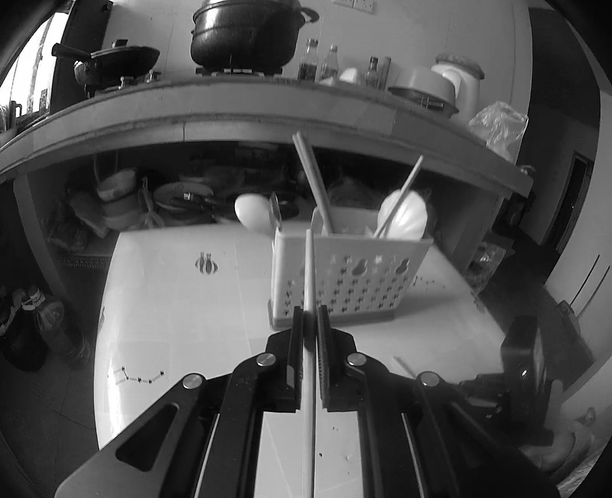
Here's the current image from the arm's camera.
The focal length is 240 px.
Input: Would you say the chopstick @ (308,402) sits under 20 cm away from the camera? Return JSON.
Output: {"answer": true}
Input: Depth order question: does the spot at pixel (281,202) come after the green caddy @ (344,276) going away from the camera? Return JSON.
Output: {"answer": true}
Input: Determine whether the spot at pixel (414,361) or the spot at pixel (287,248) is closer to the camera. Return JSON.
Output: {"answer": "spot at pixel (287,248)"}
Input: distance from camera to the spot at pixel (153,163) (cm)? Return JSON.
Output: {"answer_cm": 74.4}
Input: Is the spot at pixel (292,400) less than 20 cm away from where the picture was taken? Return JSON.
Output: {"answer": true}
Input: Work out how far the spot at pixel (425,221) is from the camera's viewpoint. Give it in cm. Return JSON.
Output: {"answer_cm": 23.5}
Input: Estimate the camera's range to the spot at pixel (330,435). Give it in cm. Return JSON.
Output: {"answer_cm": 18.7}
